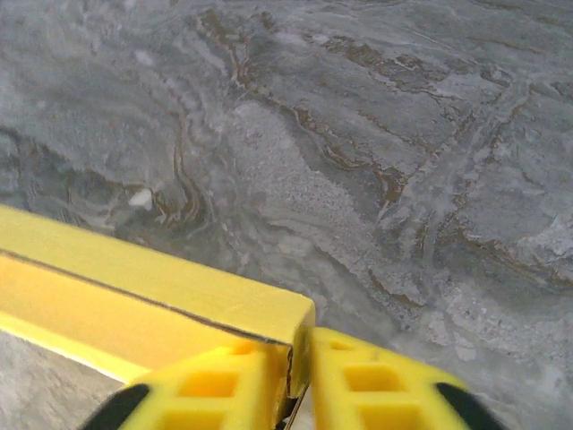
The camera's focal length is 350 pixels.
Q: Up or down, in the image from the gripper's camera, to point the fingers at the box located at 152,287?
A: Up.
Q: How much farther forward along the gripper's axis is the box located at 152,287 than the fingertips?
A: ~0.8 centimetres.
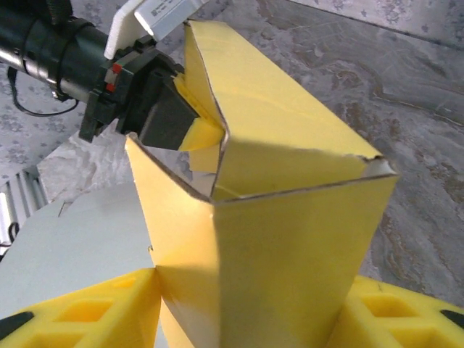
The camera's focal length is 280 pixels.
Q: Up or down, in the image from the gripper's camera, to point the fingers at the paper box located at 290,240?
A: Up.
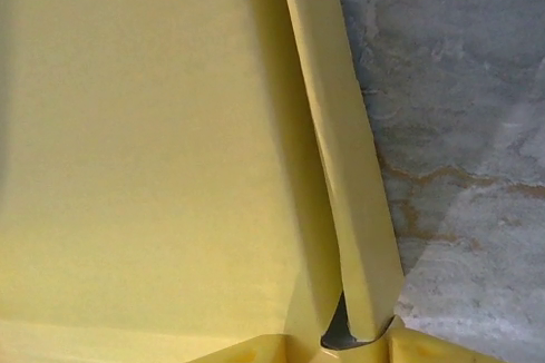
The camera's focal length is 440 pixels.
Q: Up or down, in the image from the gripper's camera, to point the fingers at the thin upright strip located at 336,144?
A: Up.
